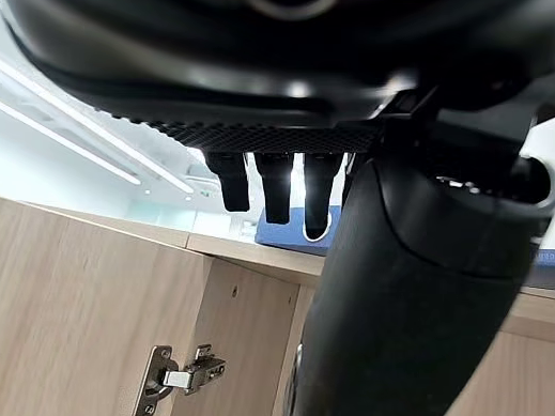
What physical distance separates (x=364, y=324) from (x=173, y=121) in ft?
0.189

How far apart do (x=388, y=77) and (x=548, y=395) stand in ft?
1.800

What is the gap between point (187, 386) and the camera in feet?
0.984

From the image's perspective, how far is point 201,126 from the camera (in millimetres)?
77

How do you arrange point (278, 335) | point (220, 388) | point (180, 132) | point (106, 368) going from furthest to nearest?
point (278, 335) → point (220, 388) → point (106, 368) → point (180, 132)

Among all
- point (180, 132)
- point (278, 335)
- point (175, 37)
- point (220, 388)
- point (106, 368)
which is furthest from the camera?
point (278, 335)

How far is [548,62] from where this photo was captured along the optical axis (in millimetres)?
47

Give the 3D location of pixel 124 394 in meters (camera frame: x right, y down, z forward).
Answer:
(-0.115, 0.141, 0.256)

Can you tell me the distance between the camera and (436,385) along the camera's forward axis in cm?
6.5

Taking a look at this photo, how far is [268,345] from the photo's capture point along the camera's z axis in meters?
0.468

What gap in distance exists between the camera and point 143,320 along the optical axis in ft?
0.873

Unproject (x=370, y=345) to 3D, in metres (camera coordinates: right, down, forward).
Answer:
(0.019, 0.029, 0.066)

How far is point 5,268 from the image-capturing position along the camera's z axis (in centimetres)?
19.9

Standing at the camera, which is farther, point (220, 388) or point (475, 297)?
point (220, 388)

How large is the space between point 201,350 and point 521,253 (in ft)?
1.053

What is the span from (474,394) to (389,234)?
21.24 inches

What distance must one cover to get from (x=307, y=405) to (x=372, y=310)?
35mm

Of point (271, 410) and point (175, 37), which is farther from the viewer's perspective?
point (271, 410)

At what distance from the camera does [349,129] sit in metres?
0.077

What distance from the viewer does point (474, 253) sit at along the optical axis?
5.3cm

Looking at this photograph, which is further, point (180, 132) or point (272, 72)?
point (180, 132)

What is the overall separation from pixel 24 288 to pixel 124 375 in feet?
0.326

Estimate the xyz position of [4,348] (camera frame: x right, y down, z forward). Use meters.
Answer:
(-0.156, 0.080, 0.199)
